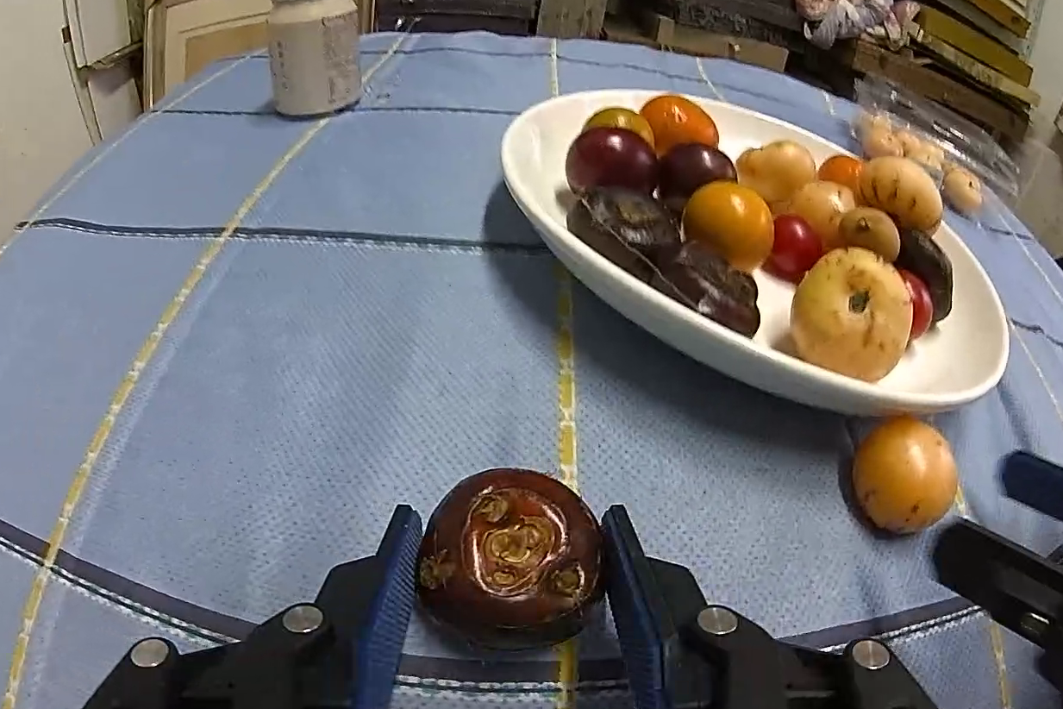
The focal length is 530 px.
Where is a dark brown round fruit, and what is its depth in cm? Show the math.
Pixel: (511, 546)
Edge pixels: (419, 558), (601, 558)
Span in pixels = 601 − 419 = 182 px
Physical span ≈ 3.9 cm
Distance from the camera = focal length × physical span ÷ span in pixels = 530 × 3.9 ÷ 182 = 11.4 cm
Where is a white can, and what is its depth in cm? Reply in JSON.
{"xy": [315, 33], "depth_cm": 26.9}
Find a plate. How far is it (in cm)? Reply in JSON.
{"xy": [957, 360], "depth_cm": 17.1}
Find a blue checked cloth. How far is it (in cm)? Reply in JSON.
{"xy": [348, 285], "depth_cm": 19.7}
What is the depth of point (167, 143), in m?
0.28
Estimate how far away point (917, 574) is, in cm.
12.8
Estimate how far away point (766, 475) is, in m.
0.15
